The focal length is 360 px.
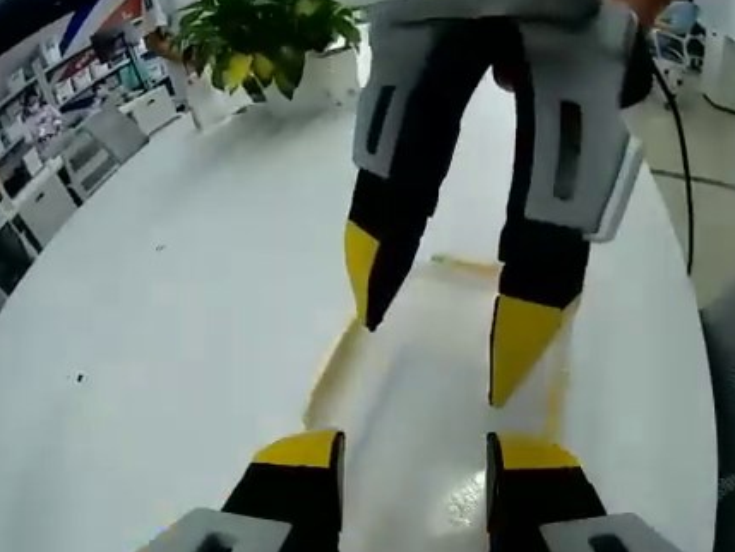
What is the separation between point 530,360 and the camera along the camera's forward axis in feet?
0.34

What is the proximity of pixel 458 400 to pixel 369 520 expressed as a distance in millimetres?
98

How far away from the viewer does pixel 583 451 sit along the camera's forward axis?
6.89 inches

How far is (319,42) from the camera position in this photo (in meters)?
0.53

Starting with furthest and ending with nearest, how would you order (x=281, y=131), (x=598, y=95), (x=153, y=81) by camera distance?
(x=153, y=81), (x=281, y=131), (x=598, y=95)

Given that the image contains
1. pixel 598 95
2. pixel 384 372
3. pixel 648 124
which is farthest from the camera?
pixel 648 124

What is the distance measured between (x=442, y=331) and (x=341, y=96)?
50.3cm

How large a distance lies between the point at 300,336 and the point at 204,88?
0.76m

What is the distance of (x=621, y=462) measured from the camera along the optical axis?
0.16 m

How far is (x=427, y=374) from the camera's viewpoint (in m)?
0.24

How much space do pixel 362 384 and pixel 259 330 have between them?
11.2 centimetres

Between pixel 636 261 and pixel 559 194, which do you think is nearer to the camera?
pixel 559 194

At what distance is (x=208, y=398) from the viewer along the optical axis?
10.64 inches

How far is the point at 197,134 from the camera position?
78.3 centimetres

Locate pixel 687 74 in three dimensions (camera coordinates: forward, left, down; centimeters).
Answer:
(217.1, -321.6, -210.0)

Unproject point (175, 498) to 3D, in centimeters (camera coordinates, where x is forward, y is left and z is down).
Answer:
(21.3, 15.4, 16.9)

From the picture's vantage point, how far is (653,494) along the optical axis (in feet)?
0.45

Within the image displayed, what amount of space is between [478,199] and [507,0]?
0.983 ft

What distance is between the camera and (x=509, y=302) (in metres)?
0.10

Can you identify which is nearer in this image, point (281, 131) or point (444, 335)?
point (444, 335)

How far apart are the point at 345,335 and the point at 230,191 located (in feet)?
1.11

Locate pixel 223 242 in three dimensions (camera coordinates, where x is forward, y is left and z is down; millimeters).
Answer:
(413, 175, -39)
